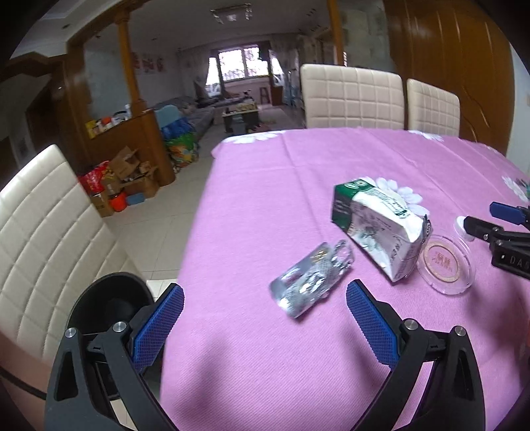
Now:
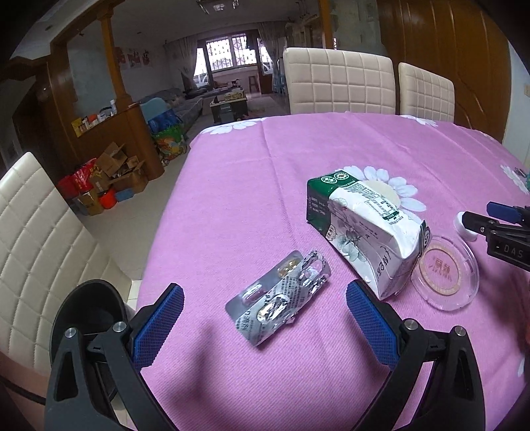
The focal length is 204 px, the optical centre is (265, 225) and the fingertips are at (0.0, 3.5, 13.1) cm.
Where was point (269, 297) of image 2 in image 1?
[309, 274]
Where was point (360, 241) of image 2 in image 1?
[377, 234]
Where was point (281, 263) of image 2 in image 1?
[313, 252]
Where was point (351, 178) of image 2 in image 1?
[369, 185]
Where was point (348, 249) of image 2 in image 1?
[367, 241]
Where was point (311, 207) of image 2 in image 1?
[336, 208]
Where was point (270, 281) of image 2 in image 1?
[305, 266]
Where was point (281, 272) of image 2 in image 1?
[314, 259]
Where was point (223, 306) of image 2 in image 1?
[265, 286]
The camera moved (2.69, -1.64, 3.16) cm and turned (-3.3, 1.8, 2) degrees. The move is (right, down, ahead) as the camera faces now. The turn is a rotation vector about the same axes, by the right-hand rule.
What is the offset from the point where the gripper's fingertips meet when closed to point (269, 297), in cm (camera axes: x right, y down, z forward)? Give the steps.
Match in image 1: (309, 274)
Lens distortion: small
With the camera's turn undone = (309, 274) rotated by (3.3, -1.8, -2) degrees = (303, 260)
Shift in y = 260 - 297 = -37 px
Pixels from centre = 260 - 225 = 35 px
Depth = (focal length · move down - pixels from centre · move ahead) / shift = (204 · (-1.64) - 35 · 3.16) / (-37) = (-334.56 - 110.6) / (-37) = -445.16 / (-37) = 12.0 cm
Right of the camera ≈ 0.2 cm
Down from the camera ≈ 4.5 cm
From the fingertips = (right, down, depth) - fingertips = (0.2, 4.5, 12.0) - (0.0, 3.5, 13.1) = (0.2, 1.0, -1.1) cm
Between the fingers? yes
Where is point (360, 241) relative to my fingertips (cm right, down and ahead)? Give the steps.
Match in image 1: (377, 234)
Lens distortion: large, but it has little effect on this depth
With the camera's turn undone = (377, 234) rotated by (3.3, -1.8, -2) degrees = (369, 218)
Shift in y = 218 - 241 = -23 px
Pixels from centre = 218 - 225 = -7 px
Depth = (focal length · move down - pixels from centre · move ahead) / shift = (204 · (-1.64) - (-7) · 3.16) / (-23) = (-334.56 - (-22.12)) / (-23) = -312.44 / (-23) = 13.6 cm
Right of the camera ≈ 6.9 cm
Down from the camera ≈ 1.1 cm
From the fingertips = (right, down, depth) - fingertips = (6.9, 1.1, 13.6) - (0.0, 3.5, 13.1) = (6.9, -2.4, 0.5) cm
Between the fingers? no
